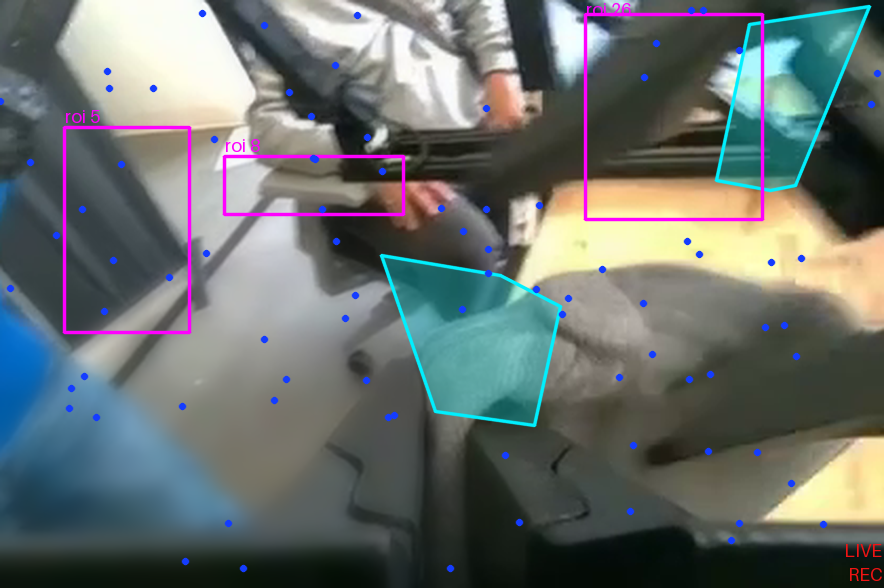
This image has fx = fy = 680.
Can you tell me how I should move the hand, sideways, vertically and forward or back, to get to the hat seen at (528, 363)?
12 millimetres right, 9 millimetres up and 10 millimetres back.
